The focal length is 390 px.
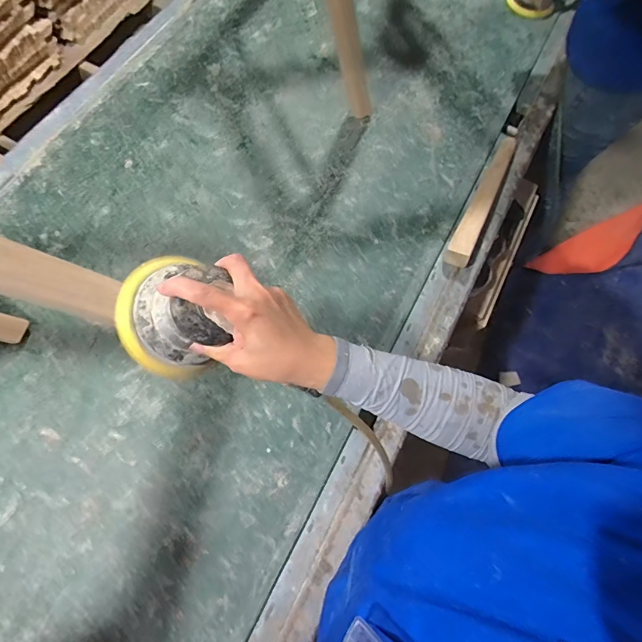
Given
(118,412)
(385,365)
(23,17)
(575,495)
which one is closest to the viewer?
(575,495)

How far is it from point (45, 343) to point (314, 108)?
715mm

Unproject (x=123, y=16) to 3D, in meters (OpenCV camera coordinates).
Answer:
(-0.989, -1.527, 1.943)

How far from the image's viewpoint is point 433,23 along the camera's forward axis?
1.00 metres

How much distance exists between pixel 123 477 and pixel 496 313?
1.33m

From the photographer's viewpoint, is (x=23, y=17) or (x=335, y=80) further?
(x=23, y=17)

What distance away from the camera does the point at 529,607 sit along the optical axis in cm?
18.9

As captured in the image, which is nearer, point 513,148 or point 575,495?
point 575,495

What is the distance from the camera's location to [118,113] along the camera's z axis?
0.86m

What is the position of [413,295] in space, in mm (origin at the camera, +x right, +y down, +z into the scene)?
(170, -47, 718)

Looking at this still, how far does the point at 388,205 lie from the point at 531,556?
0.69 m

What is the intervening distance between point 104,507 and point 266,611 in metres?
0.28

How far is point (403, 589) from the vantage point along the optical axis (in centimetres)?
23.8

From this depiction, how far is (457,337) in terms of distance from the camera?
1477mm

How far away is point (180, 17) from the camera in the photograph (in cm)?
99.2

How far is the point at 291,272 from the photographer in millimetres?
729

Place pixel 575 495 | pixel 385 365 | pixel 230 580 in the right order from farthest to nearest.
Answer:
1. pixel 230 580
2. pixel 385 365
3. pixel 575 495

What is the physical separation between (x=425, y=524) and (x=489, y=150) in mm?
817

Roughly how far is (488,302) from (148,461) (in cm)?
74.4

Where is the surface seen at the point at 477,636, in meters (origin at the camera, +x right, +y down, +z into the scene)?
(0.076, 0.153, 0.194)

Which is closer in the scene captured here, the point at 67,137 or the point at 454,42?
the point at 67,137

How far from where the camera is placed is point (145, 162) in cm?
81.4

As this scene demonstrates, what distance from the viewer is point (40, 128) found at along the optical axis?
85.1cm
